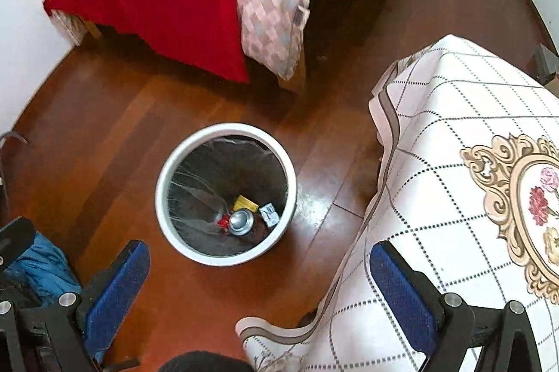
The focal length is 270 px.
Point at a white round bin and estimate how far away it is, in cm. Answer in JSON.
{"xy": [200, 178], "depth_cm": 53.9}
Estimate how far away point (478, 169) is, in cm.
20.6
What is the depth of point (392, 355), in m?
0.16
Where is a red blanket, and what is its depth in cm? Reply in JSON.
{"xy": [180, 4], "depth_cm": 60.8}
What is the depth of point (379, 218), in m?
0.27
